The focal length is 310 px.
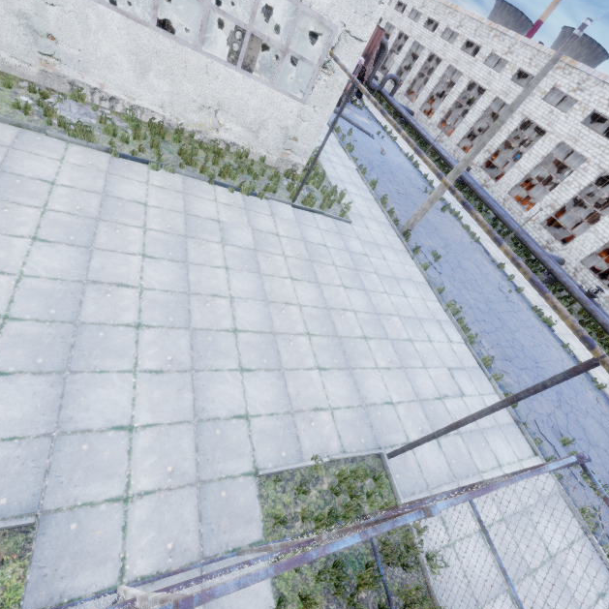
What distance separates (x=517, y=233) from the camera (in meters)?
23.7

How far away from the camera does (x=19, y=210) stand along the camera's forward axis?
6.55 metres

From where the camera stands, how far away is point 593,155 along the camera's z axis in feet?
78.0

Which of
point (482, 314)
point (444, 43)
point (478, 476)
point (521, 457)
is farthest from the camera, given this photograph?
point (444, 43)

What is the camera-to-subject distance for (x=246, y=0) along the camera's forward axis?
2477 cm

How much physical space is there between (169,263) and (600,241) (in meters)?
29.7

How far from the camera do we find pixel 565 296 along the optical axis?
21.4m

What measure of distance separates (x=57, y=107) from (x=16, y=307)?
7.40 m

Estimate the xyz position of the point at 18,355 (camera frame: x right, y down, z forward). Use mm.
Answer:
(-4582, 823, 4947)

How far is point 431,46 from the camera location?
3834 centimetres

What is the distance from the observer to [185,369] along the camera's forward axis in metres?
6.09

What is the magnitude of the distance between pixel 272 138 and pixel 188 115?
3.24m

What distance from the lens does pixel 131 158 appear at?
9249mm

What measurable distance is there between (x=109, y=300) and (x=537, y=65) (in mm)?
39143

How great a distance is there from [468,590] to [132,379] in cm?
750

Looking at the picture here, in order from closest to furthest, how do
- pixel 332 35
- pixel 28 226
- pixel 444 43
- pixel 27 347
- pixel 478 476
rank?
1. pixel 27 347
2. pixel 28 226
3. pixel 478 476
4. pixel 332 35
5. pixel 444 43

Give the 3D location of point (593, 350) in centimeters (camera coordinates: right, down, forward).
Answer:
(380, 61, 409)

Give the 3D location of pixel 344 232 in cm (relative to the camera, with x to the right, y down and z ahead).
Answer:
(163, -296, 1280)

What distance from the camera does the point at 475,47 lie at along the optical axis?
4817 centimetres

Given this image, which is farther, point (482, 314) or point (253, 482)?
point (482, 314)

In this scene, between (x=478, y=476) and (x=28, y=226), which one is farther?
(x=478, y=476)

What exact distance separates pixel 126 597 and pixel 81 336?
4.19 metres
